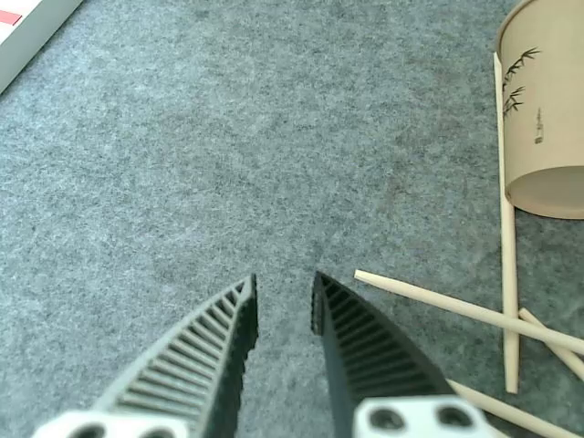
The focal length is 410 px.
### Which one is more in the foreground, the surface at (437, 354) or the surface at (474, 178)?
The surface at (437, 354).

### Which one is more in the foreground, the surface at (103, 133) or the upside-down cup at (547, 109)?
The upside-down cup at (547, 109).

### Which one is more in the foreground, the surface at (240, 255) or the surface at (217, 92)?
The surface at (240, 255).

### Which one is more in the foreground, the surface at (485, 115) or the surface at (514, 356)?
The surface at (514, 356).

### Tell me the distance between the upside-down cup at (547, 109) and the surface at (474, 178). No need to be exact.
Around 0.05 m.

